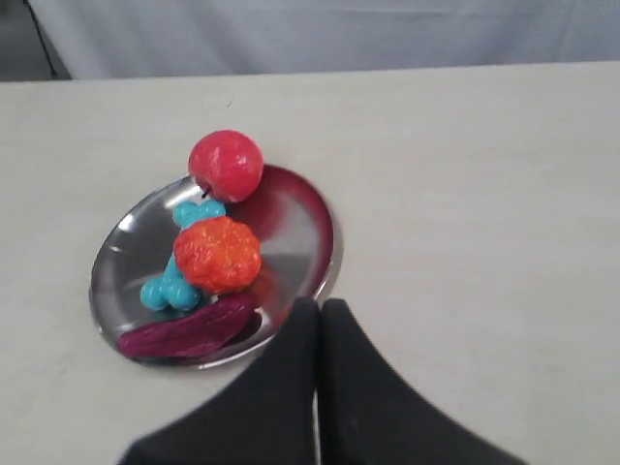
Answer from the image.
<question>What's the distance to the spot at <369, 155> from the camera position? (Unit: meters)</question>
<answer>Approx. 0.562 meters.</answer>
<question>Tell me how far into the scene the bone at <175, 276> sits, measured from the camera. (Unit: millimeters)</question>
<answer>Approx. 458 millimeters.</answer>
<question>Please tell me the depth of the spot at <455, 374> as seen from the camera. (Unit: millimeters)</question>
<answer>Approx. 377 millimeters.</answer>
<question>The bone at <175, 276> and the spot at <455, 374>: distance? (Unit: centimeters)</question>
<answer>Approx. 26.4 centimeters.</answer>
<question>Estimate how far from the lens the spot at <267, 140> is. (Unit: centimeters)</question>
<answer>Approx. 62.0 centimeters.</answer>
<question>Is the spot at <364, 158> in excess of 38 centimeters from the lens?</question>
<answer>Yes.</answer>
